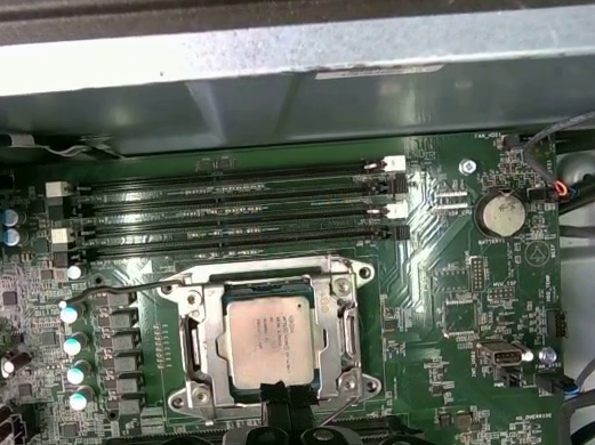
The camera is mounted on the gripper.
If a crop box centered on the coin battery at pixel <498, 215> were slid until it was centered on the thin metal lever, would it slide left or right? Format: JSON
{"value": "left"}
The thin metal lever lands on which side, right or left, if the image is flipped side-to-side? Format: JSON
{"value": "right"}
